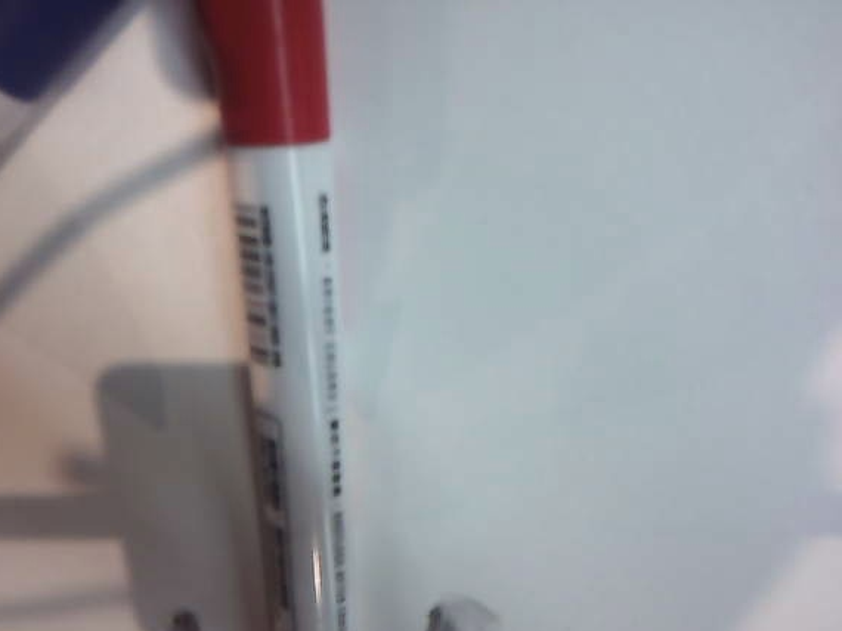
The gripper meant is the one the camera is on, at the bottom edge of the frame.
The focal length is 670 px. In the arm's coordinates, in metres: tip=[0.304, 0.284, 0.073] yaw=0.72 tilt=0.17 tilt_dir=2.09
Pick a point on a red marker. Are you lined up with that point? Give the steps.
Red marker: at (297, 371)
Where the gripper would land: (325, 510)
Error right in the picture ~ -0.004 m
Error up in the picture ~ 0.027 m
Picture right, in the arm's axes = (cos(yaw), sin(yaw)) = (cos(0.72), sin(0.72)) = (0.752, 0.659)
Picture up, in the arm's axes = (-sin(yaw), cos(yaw)) = (-0.659, 0.752)
Move = error right * picture right + error up * picture up = -0.004 * (0.752, 0.659) + 0.027 * (-0.659, 0.752) = (-0.021, 0.018) m
Goal = tip + move = (0.304, 0.284) + (-0.021, 0.018) = (0.283, 0.302) m
Distance to move = sqrt((-0.021)**2 + 0.018**2) = 0.028 m
Lined up (within 0.02 m)? 0.028 >= 0.02, so no
